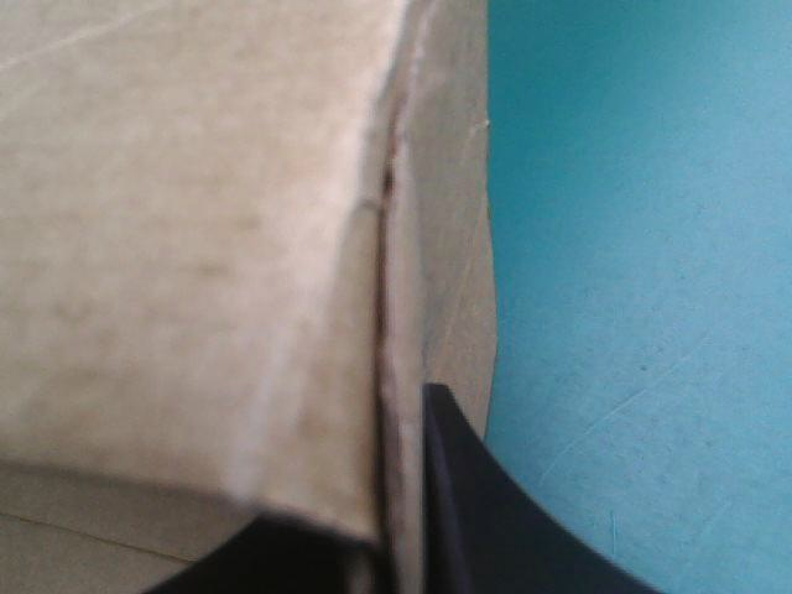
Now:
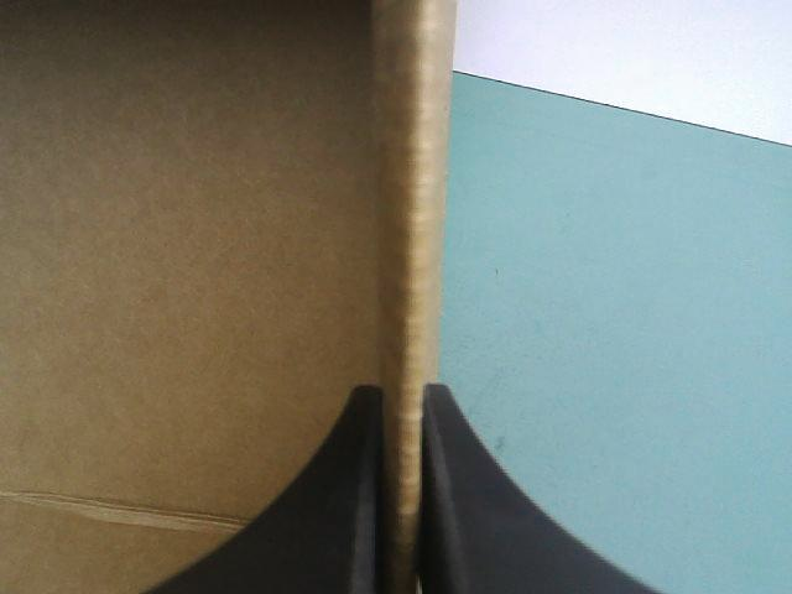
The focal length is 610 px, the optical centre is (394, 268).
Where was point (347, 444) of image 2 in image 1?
on the gripper
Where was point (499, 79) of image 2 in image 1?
out of view
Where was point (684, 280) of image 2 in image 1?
out of view
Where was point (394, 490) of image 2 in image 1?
moved
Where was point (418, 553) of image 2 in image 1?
on the gripper
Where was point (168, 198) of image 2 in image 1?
out of view
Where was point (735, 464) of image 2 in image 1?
out of view
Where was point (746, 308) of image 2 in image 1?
out of view
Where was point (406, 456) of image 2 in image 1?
moved
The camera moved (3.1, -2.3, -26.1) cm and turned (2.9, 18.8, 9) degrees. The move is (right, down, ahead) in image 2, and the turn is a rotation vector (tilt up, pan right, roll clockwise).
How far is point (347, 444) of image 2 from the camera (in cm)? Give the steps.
Same point in image 1: it moves with the camera, so can't triangulate
Estimated depth ≈ 9.3 cm
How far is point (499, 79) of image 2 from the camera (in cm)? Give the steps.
Same point in image 1: out of view, so can't triangulate
Estimated depth ≈ 64.1 cm
